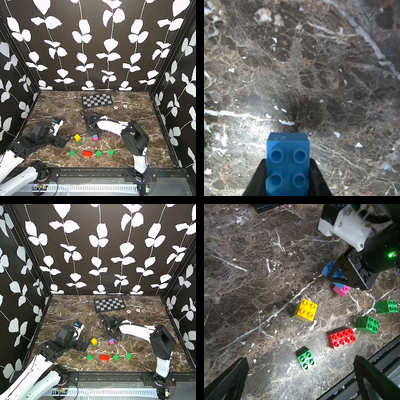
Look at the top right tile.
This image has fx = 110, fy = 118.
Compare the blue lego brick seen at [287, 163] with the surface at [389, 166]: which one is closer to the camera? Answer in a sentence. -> Of the two, the blue lego brick seen at [287, 163] and the surface at [389, 166], the one nearest the camera is the blue lego brick seen at [287, 163].
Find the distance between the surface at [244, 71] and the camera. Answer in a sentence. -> The surface at [244, 71] lies at roughly 11 centimetres from the camera.
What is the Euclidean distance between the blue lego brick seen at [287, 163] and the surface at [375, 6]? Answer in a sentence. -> distance from the blue lego brick seen at [287, 163] to the surface at [375, 6] is roughly 15 centimetres
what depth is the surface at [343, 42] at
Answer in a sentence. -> The z-distance from the camera to the surface at [343, 42] is 11 centimetres.
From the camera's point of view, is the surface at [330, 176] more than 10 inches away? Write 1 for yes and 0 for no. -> 0
